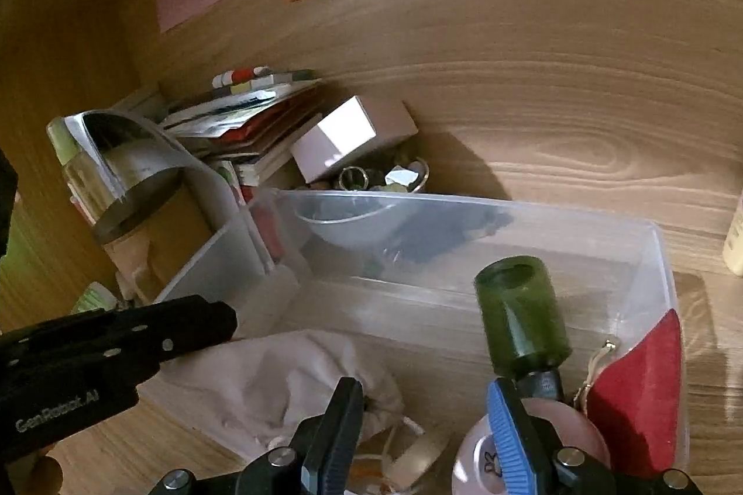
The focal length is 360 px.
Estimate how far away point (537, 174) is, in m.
0.273
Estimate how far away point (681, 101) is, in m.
0.183
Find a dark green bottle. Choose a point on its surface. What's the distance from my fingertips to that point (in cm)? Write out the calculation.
Where the fingertips would meet: pixel (425, 400), depth ~ 12.9 cm
Dark green bottle: pixel (523, 326), depth ~ 16.0 cm
Ahead = object depth - fingertip depth = 16.0 - 12.9 = 3.1 cm
Right of the fingertips ~ 4.5 cm
Down from the fingertips ~ -2.5 cm
Total distance = sqrt(ahead**2 + right**2 + down**2) = sqrt(3.1**2 + 4.5**2 + (-2.5)**2) = 6.0 cm
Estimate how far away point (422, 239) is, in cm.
22.2
